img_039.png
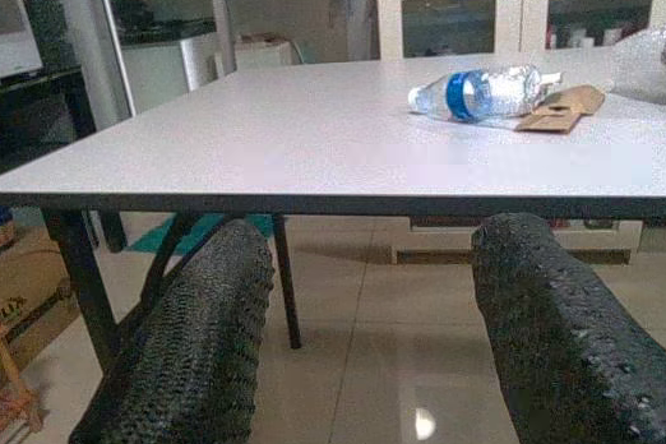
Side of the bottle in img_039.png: right.
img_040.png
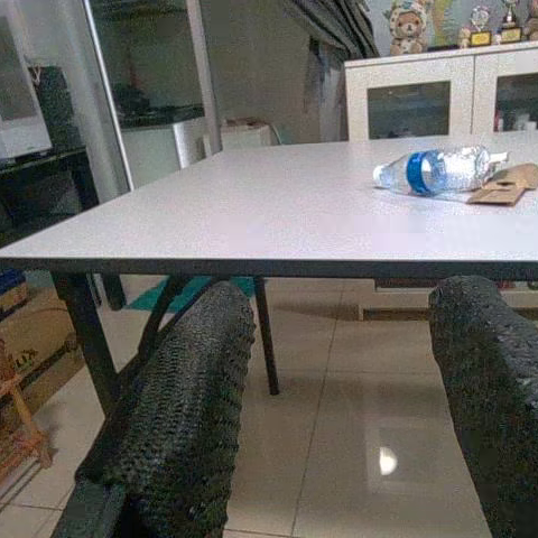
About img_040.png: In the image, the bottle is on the right.
